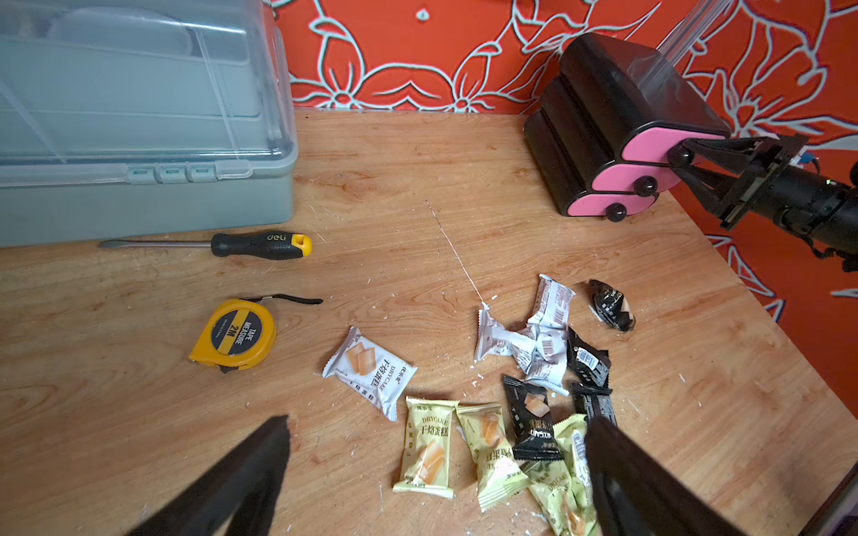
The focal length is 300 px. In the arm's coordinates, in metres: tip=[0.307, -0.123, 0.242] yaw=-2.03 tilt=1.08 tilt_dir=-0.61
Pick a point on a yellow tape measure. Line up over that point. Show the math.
Yellow tape measure: pixel (233, 345)
Where the gripper would land: (366, 458)
Offset right in the image ≈ -0.132 m
Offset up in the image ≈ 0.081 m
Image right, in the arm's axes = (cos(yaw), sin(yaw)) = (cos(-2.03), sin(-2.03)) = (-0.443, -0.896)
Image up, in the arm's axes = (-sin(yaw), cos(yaw)) = (0.896, -0.443)
Move = offset right · image right + offset up · image up = -0.132 · (-0.443, -0.896) + 0.081 · (0.896, -0.443) = (0.131, 0.082) m
Goal = tip + move = (0.307, -0.123) + (0.131, 0.082) = (0.438, -0.041) m
Distance to move = √(0.131² + 0.082²) = 0.155 m
Lined up before moving (within 0.02 m)? 0.155 ≥ 0.02, so no
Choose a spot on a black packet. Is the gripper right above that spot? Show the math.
Black packet: pixel (525, 397)
Where the gripper would land: (366, 458)
Offset right in the image ≈ 0.165 m
Offset up in the image ≈ 0.054 m
Image right, in the arm's axes = (cos(yaw), sin(yaw)) = (cos(-2.03), sin(-2.03)) = (-0.443, -0.896)
Image up, in the arm's axes = (-sin(yaw), cos(yaw)) = (0.896, -0.443)
Move = offset right · image right + offset up · image up = 0.165 · (-0.443, -0.896) + 0.054 · (0.896, -0.443) = (-0.025, -0.172) m
Goal = tip + move = (0.307, -0.123) + (-0.025, -0.172) = (0.282, -0.295) m
Distance to move = √((-0.025)² + (-0.172)²) = 0.174 m
Lined up (within 0.02 m)? 0.174 ≥ 0.02, so no
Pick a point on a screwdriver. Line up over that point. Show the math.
Screwdriver: pixel (272, 244)
Where the gripper would land: (366, 458)
Offset right in the image ≈ -0.124 m
Offset up in the image ≈ 0.184 m
Image right, in the arm's axes = (cos(yaw), sin(yaw)) = (cos(-2.03), sin(-2.03)) = (-0.443, -0.896)
Image up, in the arm's axes = (-sin(yaw), cos(yaw)) = (0.896, -0.443)
Move = offset right · image right + offset up · image up = -0.124 · (-0.443, -0.896) + 0.184 · (0.896, -0.443) = (0.220, 0.030) m
Goal = tip + move = (0.307, -0.123) + (0.220, 0.030) = (0.527, -0.093) m
Distance to move = √(0.220² + 0.030²) = 0.222 m
Lined up before moving (within 0.02 m)? 0.222 ≥ 0.02, so no
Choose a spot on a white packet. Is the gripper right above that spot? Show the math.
White packet: pixel (359, 356)
Where the gripper would land: (366, 458)
Offset right in the image ≈ -0.018 m
Offset up in the image ≈ 0.081 m
Image right, in the arm's axes = (cos(yaw), sin(yaw)) = (cos(-2.03), sin(-2.03)) = (-0.443, -0.896)
Image up, in the arm's axes = (-sin(yaw), cos(yaw)) = (0.896, -0.443)
Move = offset right · image right + offset up · image up = -0.018 · (-0.443, -0.896) + 0.081 · (0.896, -0.443) = (0.081, -0.020) m
Goal = tip + move = (0.307, -0.123) + (0.081, -0.020) = (0.388, -0.143) m
Distance to move = √(0.081² + (-0.020)²) = 0.083 m
Lined up (within 0.02 m)? 0.083 ≥ 0.02, so no
